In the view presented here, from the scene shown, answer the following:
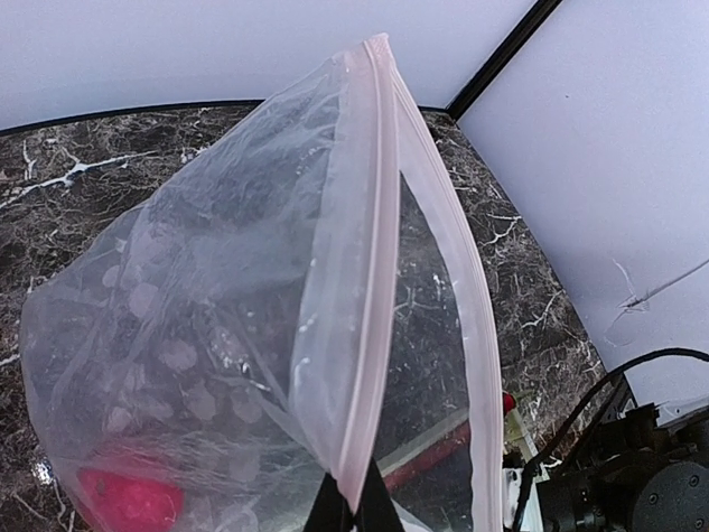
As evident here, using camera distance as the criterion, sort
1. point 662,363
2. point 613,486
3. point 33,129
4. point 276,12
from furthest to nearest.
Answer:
point 662,363 > point 276,12 > point 33,129 > point 613,486

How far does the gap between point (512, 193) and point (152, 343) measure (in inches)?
31.05

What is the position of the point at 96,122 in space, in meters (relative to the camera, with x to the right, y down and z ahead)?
(-0.338, -0.190, 0.403)

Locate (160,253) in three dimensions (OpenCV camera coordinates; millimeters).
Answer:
(-195, -13, 354)

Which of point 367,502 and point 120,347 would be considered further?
point 120,347

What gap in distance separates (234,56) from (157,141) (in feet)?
0.562

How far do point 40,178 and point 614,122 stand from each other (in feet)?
3.069

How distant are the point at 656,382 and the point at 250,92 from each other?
0.972m

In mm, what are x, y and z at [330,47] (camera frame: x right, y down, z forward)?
(-36, -354, 554)

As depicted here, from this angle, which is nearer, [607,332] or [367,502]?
[367,502]

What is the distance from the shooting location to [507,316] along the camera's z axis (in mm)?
576

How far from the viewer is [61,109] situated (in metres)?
0.383

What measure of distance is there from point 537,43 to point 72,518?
3.467 ft

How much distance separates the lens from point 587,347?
65.0cm

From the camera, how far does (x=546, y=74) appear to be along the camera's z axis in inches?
27.15

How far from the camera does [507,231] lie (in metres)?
0.695

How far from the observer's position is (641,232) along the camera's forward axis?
2.000ft

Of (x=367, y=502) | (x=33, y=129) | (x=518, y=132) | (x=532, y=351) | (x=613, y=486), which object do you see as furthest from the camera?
(x=518, y=132)

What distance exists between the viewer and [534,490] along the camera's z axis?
0.635 feet

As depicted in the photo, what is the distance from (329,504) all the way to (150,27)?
1.721 ft

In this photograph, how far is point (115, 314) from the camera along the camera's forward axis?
12.24 inches

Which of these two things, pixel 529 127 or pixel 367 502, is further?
pixel 529 127

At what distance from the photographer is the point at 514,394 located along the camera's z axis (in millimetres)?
503
